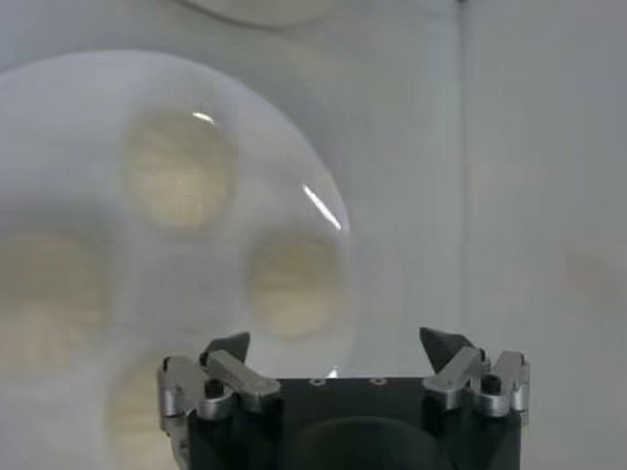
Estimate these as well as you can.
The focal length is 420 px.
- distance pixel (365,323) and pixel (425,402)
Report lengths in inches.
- 10.2 in.
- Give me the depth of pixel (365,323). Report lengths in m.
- 0.410 m.
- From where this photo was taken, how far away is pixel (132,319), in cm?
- 29.0 cm.
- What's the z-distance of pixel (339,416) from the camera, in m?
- 0.143 m.
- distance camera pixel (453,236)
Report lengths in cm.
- 49.6 cm.
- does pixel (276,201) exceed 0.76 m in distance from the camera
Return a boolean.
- False
